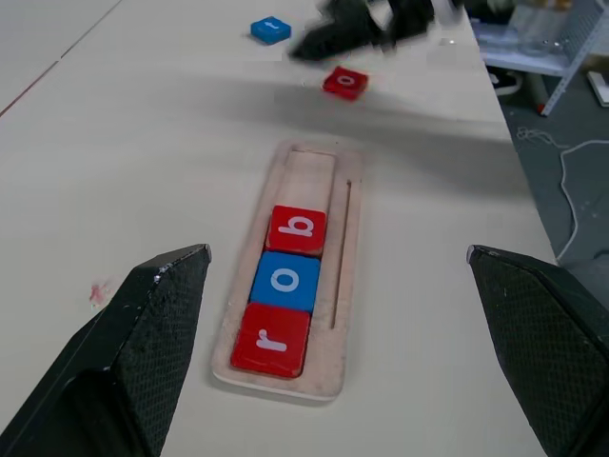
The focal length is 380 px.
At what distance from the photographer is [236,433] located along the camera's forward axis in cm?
15.0

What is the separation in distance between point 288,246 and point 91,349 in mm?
144

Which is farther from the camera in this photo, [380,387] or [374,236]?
[374,236]

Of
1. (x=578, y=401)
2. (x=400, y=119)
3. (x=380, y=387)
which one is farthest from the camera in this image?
(x=400, y=119)

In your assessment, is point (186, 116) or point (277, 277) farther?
point (186, 116)

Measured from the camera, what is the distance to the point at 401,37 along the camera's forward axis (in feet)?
0.838

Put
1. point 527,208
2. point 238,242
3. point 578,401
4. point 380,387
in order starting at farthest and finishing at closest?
point 527,208, point 238,242, point 380,387, point 578,401

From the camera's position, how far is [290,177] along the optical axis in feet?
0.792

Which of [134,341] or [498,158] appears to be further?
[498,158]

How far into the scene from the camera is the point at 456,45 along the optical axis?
38.7 centimetres

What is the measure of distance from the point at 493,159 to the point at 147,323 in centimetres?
27.9

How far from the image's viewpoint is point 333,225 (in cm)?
21.9

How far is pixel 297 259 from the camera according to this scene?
0.197 m

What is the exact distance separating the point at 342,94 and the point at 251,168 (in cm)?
11.6

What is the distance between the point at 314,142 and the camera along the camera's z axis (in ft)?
0.878

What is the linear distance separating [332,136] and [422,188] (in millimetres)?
75

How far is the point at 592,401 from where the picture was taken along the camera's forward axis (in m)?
0.061

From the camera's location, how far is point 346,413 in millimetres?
160

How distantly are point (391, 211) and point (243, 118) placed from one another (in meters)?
0.129

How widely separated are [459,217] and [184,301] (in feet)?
0.656

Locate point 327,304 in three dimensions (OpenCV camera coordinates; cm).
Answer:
(1.1, 3.7, 18.7)

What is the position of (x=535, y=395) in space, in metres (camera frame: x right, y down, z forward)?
(0.045, 0.033, 0.073)

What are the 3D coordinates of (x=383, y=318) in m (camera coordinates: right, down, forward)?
(0.039, 0.045, 0.190)
